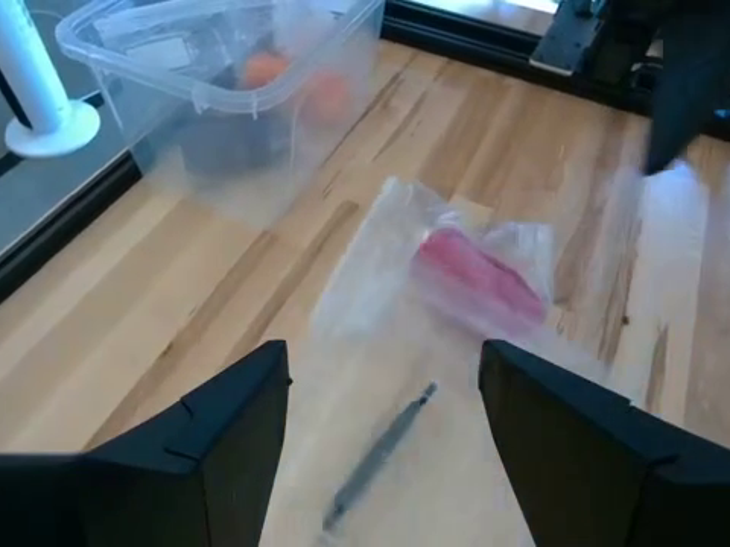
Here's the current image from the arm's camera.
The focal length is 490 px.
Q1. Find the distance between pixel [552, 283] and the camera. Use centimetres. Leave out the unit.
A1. 42.5

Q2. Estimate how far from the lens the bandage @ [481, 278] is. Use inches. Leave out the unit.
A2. 16.2

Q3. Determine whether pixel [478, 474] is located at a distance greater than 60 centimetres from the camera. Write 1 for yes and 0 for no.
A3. 0

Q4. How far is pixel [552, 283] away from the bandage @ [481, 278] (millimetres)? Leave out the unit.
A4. 64

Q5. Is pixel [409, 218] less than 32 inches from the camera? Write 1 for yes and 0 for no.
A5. 1

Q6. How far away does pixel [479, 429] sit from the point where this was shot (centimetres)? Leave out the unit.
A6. 34.4

